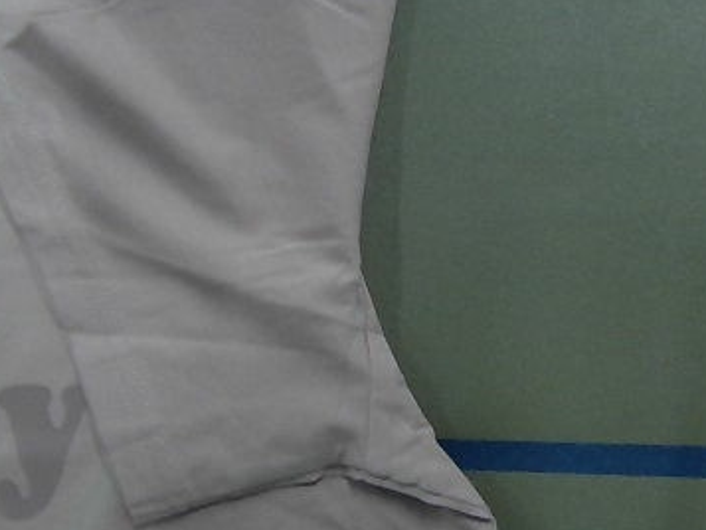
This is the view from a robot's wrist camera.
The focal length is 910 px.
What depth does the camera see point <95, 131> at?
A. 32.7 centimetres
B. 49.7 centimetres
A
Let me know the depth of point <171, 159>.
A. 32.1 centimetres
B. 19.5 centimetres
A
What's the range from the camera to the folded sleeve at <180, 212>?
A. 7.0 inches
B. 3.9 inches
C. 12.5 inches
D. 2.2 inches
C
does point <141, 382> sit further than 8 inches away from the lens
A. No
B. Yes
B
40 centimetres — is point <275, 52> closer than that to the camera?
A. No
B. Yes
B
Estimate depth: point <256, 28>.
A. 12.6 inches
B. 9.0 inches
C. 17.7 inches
A
